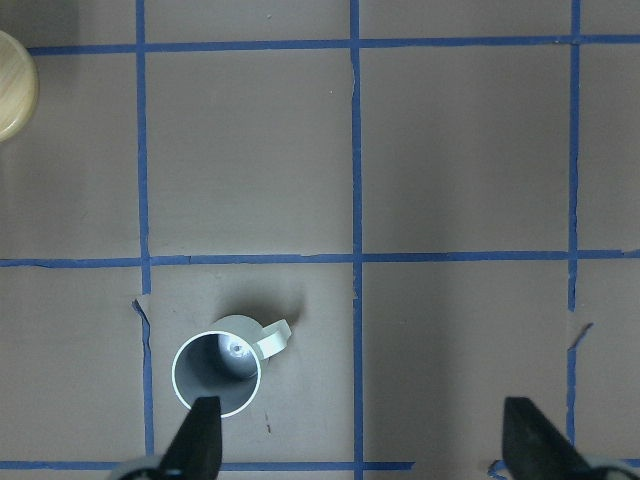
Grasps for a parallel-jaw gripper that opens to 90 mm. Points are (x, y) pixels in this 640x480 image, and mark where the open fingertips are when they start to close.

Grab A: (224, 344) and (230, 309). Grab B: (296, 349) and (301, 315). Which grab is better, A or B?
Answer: A

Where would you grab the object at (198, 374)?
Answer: [[219, 324], [226, 414]]

